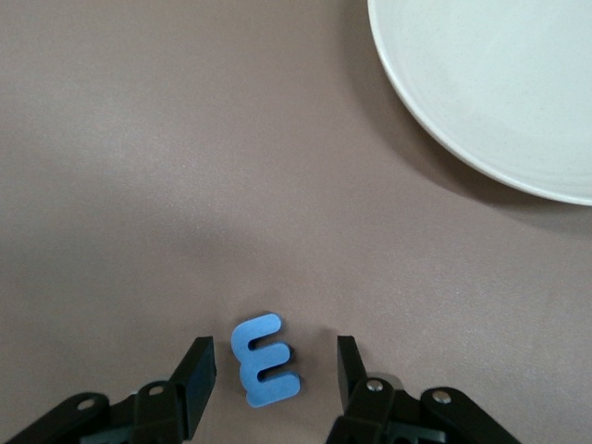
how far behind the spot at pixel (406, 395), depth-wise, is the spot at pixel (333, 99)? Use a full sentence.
The depth gap between the spot at pixel (406, 395) and the farther spot at pixel (333, 99) is 7.4 cm.
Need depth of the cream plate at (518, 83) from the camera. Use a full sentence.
The distance between the lens and the cream plate at (518, 83) is 18.3 cm.
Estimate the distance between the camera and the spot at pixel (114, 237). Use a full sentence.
The spot at pixel (114, 237) is at a depth of 18.0 cm.
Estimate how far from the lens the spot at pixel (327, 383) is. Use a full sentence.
The spot at pixel (327, 383) appears at a camera distance of 16.5 cm.
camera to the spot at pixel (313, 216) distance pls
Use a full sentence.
As far as I can tell, the spot at pixel (313, 216) is 17.9 cm from the camera.
